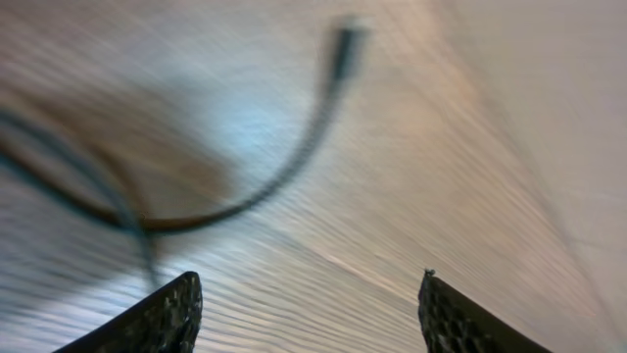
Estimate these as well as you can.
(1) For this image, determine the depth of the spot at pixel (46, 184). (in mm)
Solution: 113 millimeters
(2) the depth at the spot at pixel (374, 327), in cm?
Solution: 22.7 centimeters
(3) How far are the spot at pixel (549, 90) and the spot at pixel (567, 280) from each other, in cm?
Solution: 33.3 centimeters
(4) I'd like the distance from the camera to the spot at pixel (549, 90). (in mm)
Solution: 207 millimeters
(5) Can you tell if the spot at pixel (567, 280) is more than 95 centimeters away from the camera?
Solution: No
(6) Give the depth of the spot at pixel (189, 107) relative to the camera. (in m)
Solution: 0.131 meters
